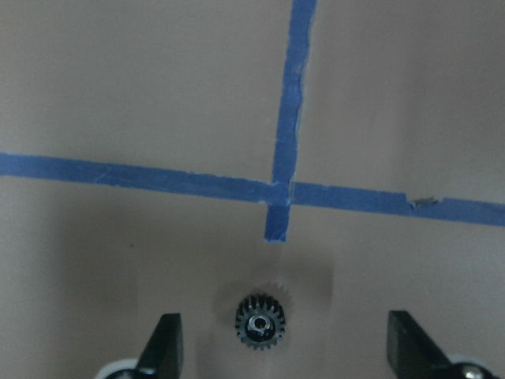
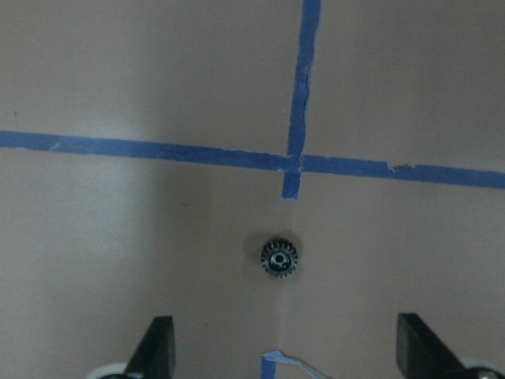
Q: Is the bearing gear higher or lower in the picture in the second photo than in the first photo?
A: higher
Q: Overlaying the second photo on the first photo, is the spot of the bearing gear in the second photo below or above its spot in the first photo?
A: above
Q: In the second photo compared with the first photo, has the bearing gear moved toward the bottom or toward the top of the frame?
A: toward the top
